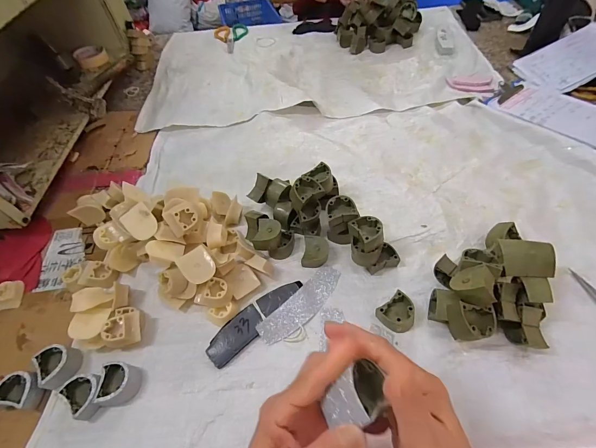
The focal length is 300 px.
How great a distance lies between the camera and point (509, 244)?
37.4 centimetres

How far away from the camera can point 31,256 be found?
1.696 feet

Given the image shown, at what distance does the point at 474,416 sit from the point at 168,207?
471mm

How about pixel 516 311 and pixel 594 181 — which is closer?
pixel 516 311

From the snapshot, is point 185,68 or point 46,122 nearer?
point 46,122

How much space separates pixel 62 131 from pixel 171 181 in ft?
0.893

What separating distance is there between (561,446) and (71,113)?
3.262ft

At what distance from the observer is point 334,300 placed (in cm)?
44.0

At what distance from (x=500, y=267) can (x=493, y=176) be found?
0.814 feet

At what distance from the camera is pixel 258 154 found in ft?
2.003

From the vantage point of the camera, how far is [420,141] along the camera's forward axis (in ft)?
2.006

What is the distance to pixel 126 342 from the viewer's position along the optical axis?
0.403 meters

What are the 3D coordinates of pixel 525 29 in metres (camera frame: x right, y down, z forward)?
(0.651, -0.558, 0.868)

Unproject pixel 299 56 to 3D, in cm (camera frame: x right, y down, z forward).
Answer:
(0.4, -48.0, 87.1)

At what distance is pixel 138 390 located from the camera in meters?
0.390

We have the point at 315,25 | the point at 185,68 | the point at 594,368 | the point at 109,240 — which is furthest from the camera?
the point at 315,25

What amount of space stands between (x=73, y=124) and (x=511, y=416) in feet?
3.001

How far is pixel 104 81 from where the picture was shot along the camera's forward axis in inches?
29.91

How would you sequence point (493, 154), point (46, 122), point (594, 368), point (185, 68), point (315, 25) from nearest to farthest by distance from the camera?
point (594, 368) → point (493, 154) → point (46, 122) → point (185, 68) → point (315, 25)

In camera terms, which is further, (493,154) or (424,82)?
(424,82)

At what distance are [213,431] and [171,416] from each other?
6.0cm

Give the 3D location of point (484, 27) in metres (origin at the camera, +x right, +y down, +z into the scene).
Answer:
(0.563, -0.593, 0.915)

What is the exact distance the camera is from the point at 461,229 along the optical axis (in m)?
0.481
